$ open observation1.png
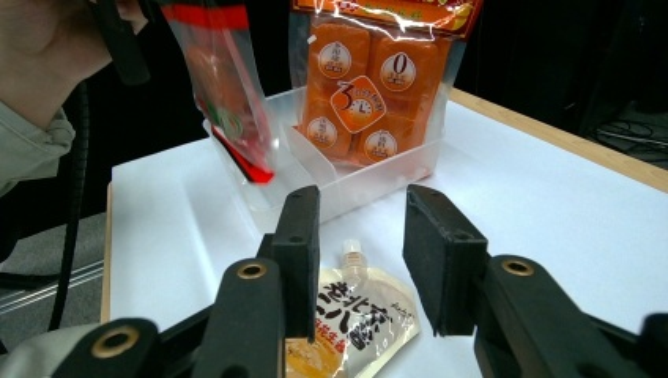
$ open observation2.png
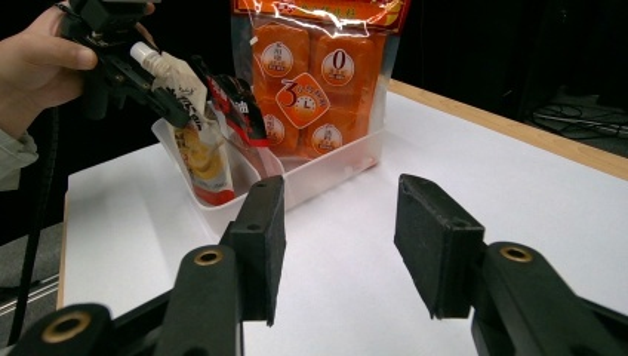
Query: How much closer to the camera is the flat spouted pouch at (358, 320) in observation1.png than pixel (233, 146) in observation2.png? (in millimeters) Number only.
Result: 103
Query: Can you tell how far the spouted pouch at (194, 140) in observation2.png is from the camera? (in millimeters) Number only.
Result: 322
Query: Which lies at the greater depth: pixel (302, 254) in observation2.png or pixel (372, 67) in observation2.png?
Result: pixel (372, 67) in observation2.png
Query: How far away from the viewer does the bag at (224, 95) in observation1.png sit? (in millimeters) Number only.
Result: 181
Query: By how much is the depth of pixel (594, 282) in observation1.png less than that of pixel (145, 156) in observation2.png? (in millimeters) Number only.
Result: 212
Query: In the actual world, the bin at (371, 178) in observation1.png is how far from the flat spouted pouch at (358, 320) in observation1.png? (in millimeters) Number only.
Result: 145
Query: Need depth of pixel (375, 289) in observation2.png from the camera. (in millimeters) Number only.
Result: 257
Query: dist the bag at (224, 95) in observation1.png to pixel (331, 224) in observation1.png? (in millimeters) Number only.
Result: 196
